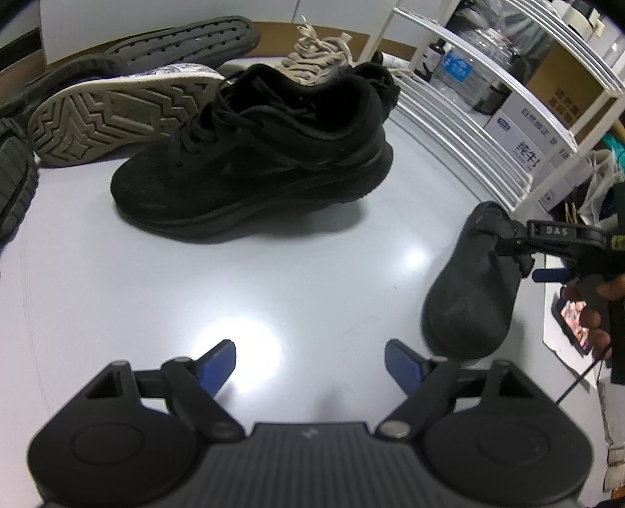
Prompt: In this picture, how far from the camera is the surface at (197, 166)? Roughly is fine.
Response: 0.22 m from the camera.

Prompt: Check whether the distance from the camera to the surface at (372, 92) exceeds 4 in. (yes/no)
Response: Yes.

